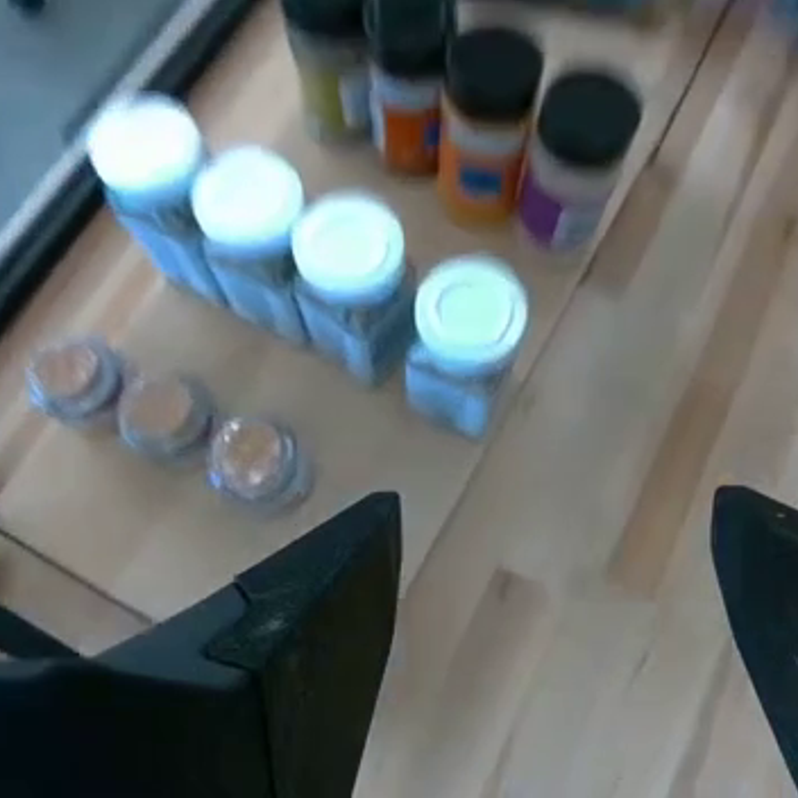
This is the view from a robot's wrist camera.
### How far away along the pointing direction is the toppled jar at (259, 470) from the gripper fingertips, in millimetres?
The approach-axis offset between the TCP and the toppled jar at (259, 470) is 186 millimetres.

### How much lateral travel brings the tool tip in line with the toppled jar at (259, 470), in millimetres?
To line the gripper up with the toppled jar at (259, 470), it needs to move 106 millimetres to the left.

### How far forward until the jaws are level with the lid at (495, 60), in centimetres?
Looking down the gripper's axis, the fingertips are behind the lid at (495, 60) by 25.4 centimetres.

